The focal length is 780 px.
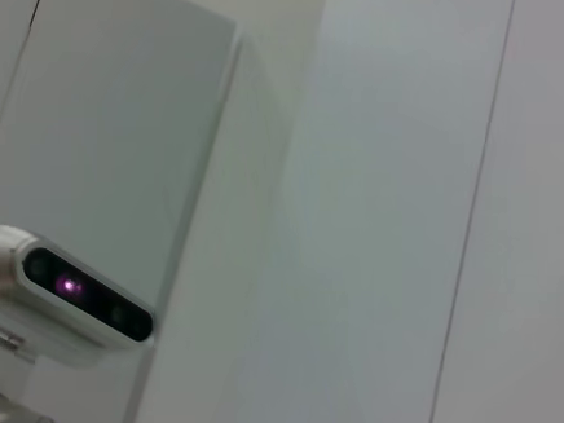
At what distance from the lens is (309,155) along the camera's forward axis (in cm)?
99.8

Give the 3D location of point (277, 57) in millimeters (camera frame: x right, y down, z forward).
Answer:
(-8, -242, 1247)

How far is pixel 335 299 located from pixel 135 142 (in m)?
0.647

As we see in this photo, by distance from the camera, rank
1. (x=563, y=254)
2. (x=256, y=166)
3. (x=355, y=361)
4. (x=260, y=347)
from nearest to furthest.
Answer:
(x=563, y=254), (x=355, y=361), (x=260, y=347), (x=256, y=166)

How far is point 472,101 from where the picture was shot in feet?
2.461

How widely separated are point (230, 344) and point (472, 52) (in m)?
0.507

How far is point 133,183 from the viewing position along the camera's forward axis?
1.362 m

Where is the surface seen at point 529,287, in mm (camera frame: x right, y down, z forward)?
(192, 60, 619)

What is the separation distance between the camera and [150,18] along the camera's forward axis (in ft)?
4.599

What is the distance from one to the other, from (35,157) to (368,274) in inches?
28.52

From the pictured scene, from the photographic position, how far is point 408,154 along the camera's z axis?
0.812 meters

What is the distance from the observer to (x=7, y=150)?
129.2cm

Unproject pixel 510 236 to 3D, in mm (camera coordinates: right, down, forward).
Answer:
(187, 21, 655)

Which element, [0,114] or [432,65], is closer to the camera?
[432,65]

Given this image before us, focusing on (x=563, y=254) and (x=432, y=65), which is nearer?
(x=563, y=254)

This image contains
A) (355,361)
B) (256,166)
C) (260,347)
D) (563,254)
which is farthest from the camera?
(256,166)

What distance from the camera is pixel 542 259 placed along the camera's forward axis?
61.6 centimetres

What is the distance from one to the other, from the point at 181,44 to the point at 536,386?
1.007m

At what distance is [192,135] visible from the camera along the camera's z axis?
55.39 inches

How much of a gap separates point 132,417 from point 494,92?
2.833ft

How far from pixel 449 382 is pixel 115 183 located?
0.836 m

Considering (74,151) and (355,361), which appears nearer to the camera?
(355,361)

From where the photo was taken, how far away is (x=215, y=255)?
121.3cm
